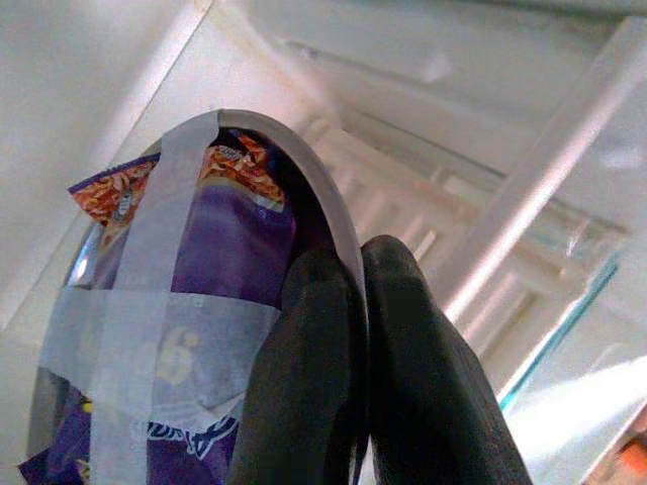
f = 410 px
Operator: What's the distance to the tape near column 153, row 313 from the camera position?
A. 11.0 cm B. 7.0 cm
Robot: A.
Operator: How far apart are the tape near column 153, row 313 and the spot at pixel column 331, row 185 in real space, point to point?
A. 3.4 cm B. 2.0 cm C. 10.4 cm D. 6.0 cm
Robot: D.
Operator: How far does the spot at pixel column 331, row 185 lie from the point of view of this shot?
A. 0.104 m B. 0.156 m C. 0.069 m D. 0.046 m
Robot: A.
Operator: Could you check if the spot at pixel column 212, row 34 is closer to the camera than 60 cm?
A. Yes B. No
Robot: A.
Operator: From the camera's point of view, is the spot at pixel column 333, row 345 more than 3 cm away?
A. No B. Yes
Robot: B.
